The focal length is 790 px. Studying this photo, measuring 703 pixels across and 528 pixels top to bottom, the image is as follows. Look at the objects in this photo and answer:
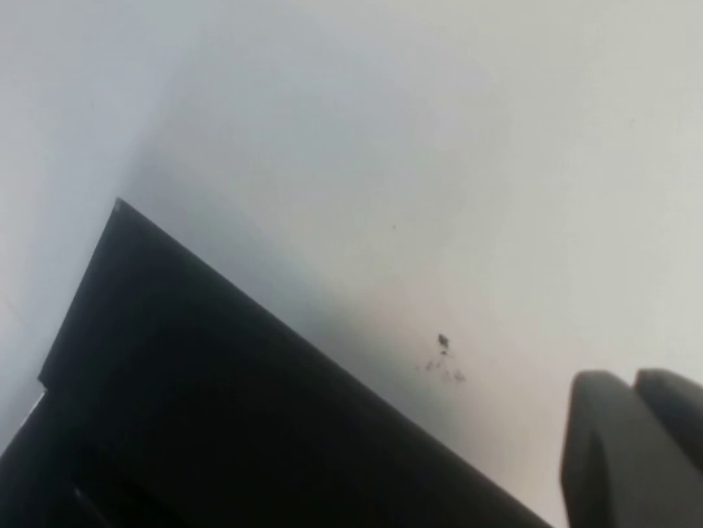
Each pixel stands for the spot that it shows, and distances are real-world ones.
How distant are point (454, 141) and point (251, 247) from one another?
7.8 centimetres

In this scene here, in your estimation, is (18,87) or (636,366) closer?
(636,366)

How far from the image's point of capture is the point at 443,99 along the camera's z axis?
27.0 centimetres

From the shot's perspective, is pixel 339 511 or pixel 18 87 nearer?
pixel 339 511

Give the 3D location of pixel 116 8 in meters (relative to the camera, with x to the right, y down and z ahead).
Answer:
(-0.087, -0.095, 0.296)

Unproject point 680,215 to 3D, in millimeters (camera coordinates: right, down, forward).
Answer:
(103, -15, 254)

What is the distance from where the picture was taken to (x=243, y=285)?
0.275m

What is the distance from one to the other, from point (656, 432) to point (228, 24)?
23.4cm

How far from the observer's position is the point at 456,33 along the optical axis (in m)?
0.273

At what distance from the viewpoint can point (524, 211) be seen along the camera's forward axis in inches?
10.28

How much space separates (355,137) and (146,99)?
79mm

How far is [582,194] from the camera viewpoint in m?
0.259

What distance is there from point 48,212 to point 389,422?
6.25 inches

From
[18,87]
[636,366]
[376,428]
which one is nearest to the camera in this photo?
[376,428]

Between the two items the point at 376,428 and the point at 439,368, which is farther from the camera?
the point at 439,368

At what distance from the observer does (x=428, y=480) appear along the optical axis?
0.667 ft

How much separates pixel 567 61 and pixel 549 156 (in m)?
0.032

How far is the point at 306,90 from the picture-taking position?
279 millimetres

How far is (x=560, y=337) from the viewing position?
0.255 metres

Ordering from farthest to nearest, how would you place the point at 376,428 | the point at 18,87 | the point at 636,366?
the point at 18,87 > the point at 636,366 > the point at 376,428

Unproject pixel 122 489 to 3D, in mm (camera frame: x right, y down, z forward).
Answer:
(-70, 69, 239)

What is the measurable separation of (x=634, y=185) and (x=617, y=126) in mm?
20

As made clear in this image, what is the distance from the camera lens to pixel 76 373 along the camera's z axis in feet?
0.793
